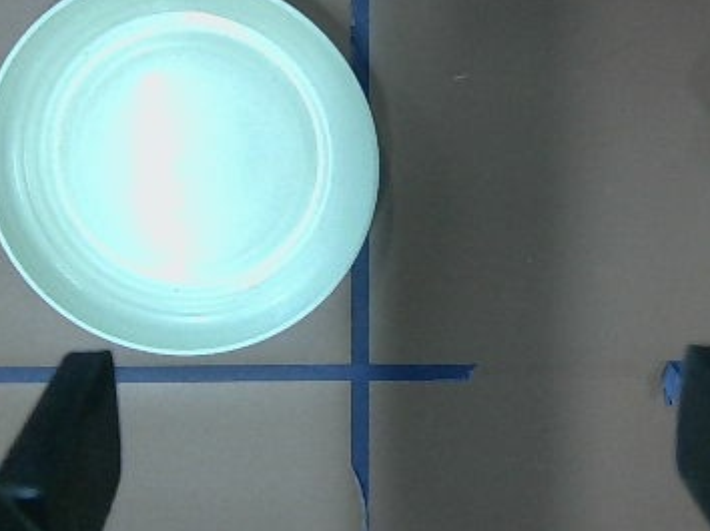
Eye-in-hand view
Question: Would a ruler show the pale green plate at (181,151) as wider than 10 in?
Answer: no

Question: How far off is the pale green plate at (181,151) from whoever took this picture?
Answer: about 18.7 in

